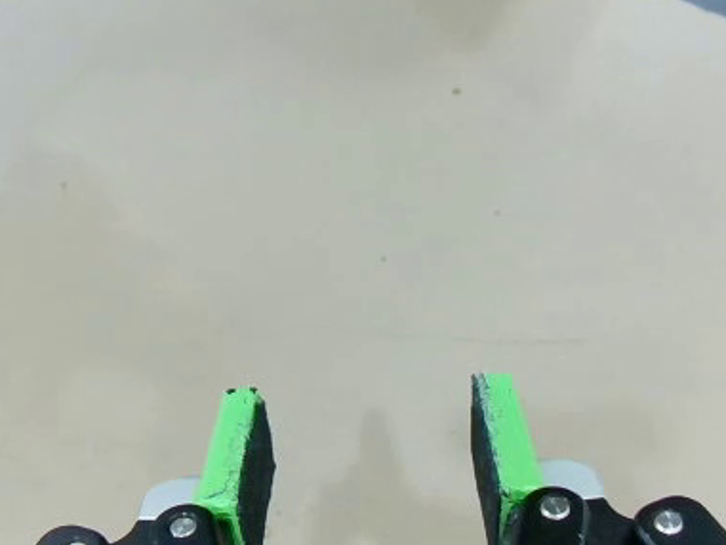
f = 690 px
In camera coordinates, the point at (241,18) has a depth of 34 cm.
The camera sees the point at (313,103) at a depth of 32 cm.
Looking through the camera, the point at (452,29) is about 32 cm away.
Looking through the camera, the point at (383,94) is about 31 cm away.
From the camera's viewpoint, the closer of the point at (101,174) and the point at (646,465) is the point at (646,465).
